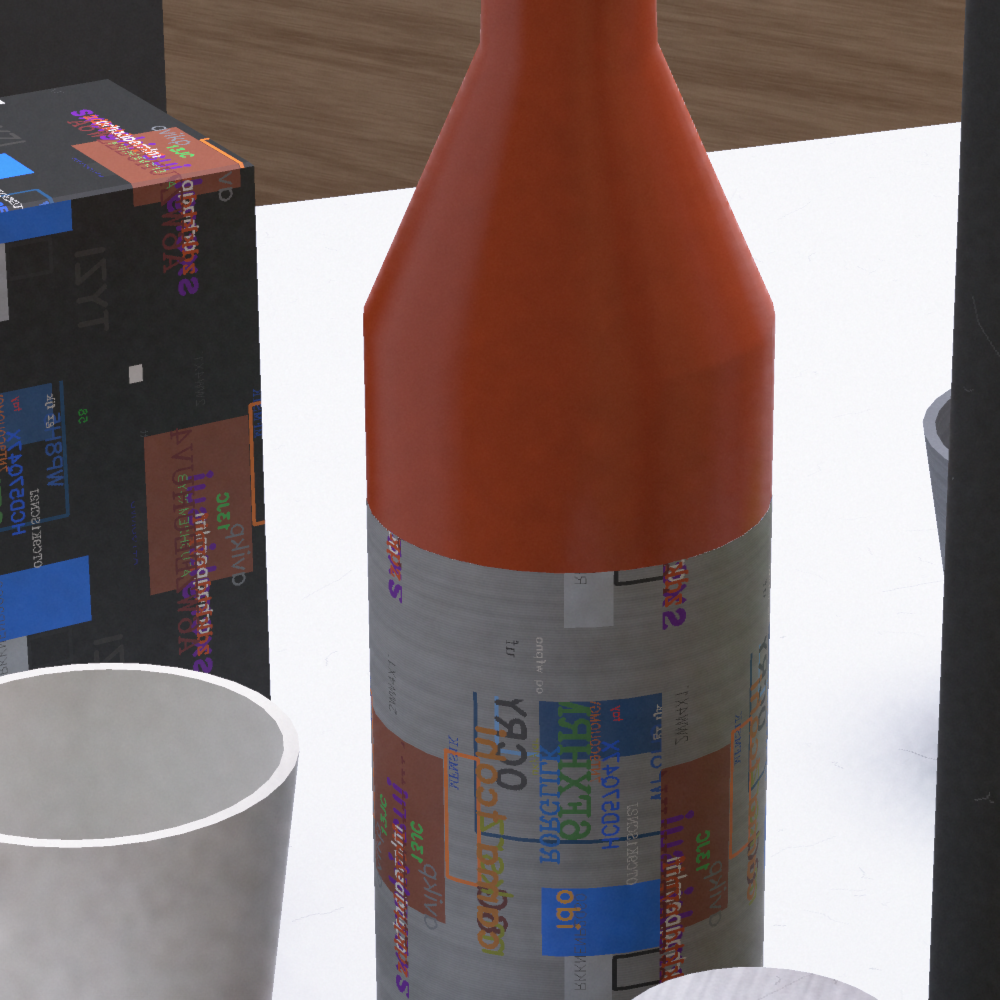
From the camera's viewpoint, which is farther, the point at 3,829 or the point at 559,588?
the point at 3,829

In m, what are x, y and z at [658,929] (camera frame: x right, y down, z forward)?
(0.030, 0.080, 0.783)

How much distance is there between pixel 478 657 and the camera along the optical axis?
0.762 meters

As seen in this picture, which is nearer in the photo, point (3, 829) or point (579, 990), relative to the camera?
point (579, 990)

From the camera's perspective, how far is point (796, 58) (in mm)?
3472

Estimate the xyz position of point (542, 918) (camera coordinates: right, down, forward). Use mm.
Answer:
(8, 78, 779)

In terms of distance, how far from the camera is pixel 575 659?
2.486 ft

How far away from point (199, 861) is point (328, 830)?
0.205m

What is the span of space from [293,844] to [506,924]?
20.6 cm

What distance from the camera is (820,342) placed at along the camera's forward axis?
1285 mm

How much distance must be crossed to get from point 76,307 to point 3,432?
0.030 meters

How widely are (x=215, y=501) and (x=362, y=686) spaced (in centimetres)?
17.9

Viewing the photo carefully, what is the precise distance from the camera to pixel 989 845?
0.699 meters

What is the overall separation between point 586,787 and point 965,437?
0.126 metres

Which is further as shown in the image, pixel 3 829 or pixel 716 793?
pixel 3 829

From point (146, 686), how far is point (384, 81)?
113.57 inches

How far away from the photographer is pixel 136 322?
0.865m

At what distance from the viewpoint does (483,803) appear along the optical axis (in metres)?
0.773

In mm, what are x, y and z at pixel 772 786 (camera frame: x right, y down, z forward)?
(65, 69, 1007)

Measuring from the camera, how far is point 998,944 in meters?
0.706

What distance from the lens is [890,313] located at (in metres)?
1.308
